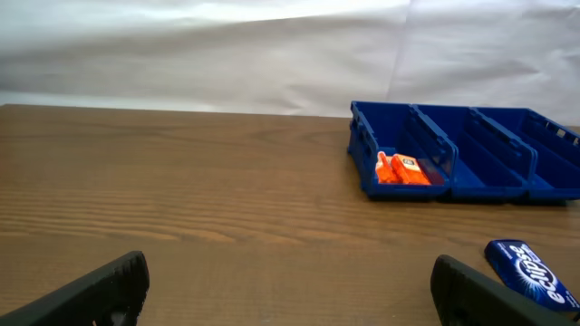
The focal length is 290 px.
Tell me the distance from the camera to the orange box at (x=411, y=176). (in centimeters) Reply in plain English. It's roughly 38.0 cm from the lens.
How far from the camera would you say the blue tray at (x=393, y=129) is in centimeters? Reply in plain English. Around 47.3 cm.
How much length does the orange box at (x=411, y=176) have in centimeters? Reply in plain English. I'd guess 4.8 cm.
